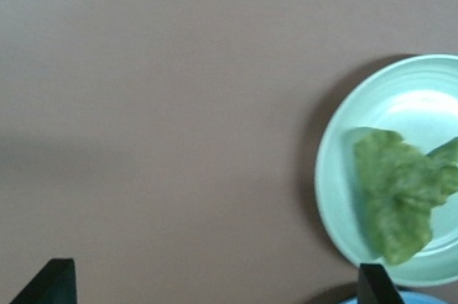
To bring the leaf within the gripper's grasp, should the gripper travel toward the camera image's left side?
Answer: No
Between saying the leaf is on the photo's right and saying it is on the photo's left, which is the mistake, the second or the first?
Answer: The second
